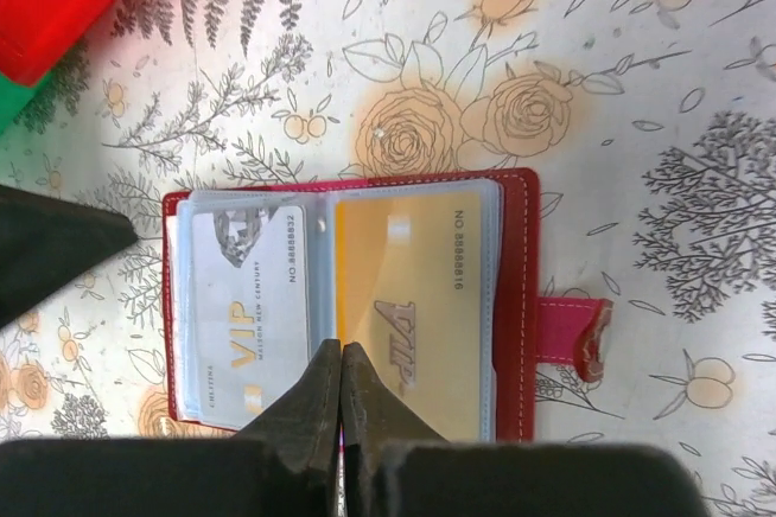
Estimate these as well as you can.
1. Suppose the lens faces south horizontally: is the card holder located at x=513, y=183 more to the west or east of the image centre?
west
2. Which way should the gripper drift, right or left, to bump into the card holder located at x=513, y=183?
right
